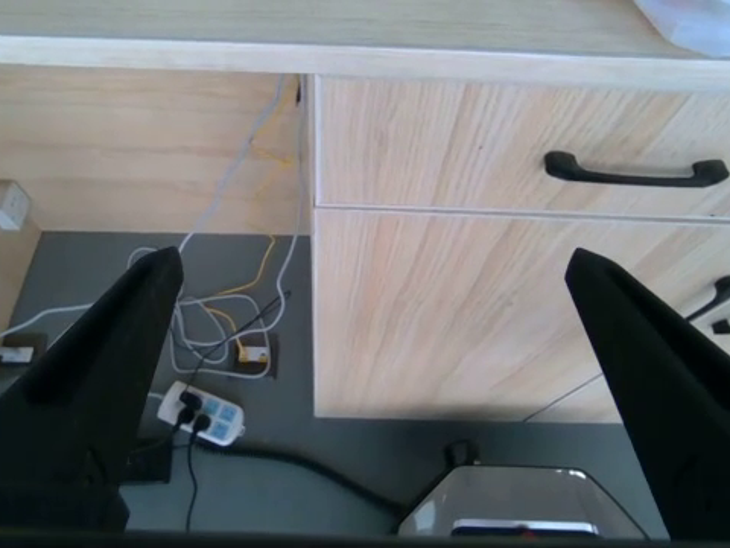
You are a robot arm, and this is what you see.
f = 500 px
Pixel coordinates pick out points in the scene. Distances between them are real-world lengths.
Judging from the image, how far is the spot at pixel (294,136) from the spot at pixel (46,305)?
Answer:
Around 0.665 metres.
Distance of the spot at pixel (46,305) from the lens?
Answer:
Around 1.080 metres.
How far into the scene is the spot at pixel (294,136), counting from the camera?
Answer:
Around 0.940 metres.
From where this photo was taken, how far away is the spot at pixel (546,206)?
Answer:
Around 0.406 metres.
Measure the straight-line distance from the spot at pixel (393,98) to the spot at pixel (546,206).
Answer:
Around 0.170 metres.
